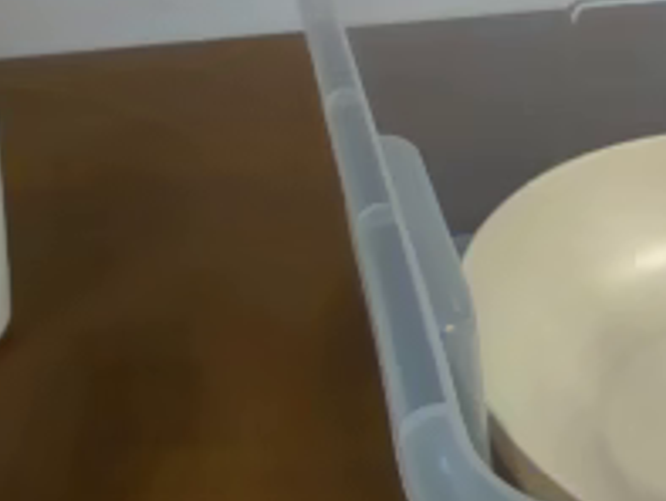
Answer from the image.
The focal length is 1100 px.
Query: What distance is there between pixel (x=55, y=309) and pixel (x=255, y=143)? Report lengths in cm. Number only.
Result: 13.7
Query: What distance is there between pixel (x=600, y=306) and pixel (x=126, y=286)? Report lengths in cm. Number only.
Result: 17.7
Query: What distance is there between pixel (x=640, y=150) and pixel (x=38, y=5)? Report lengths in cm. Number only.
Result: 36.2
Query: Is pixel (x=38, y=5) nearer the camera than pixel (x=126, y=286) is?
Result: No
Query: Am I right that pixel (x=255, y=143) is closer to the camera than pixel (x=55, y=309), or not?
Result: No
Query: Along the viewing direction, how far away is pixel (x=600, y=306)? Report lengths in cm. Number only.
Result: 34.8
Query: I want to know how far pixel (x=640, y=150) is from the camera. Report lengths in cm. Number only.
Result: 36.7
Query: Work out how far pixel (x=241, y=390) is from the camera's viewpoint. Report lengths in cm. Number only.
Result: 36.7
